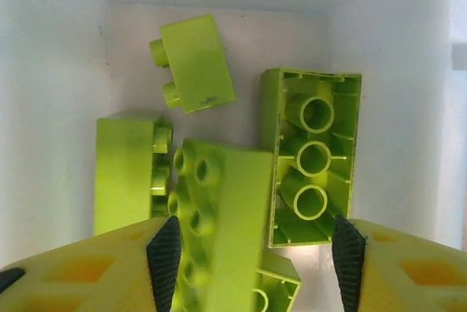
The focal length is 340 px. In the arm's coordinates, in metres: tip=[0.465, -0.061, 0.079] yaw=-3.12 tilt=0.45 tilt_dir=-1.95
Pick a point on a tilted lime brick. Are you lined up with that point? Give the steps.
Tilted lime brick: pixel (226, 226)
Spot straight below the gripper: (246, 209)
Gap right in the image ≈ -0.006 m
Gap up in the image ≈ -0.006 m
Image right, in the arm's axes = (cos(yaw), sin(yaw)) = (cos(-3.12), sin(-3.12)) = (-1.000, -0.022)
Image up, in the arm's axes = (-sin(yaw), cos(yaw)) = (0.022, -1.000)
Move = gap right × image right + gap up × image up = -0.006 × (-1.000, -0.022) + (-0.006) × (0.022, -1.000) = (0.006, 0.006) m
New position = tip + move = (0.465, -0.061) + (0.006, 0.006) = (0.471, -0.055) m
Distance to move = √(0.006² + 0.006²) = 0.008 m
Lined up (within 0.02 m)? 0.008 < 0.02, so yes
